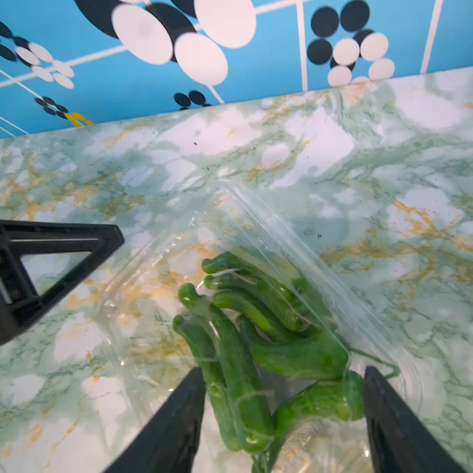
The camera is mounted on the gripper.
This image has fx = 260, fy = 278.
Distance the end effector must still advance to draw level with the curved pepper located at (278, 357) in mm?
Approx. 43 mm

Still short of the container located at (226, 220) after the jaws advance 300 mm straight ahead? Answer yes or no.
No

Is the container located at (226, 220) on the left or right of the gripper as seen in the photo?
Left

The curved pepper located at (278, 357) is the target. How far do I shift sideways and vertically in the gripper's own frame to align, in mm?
1 mm right; 40 mm down

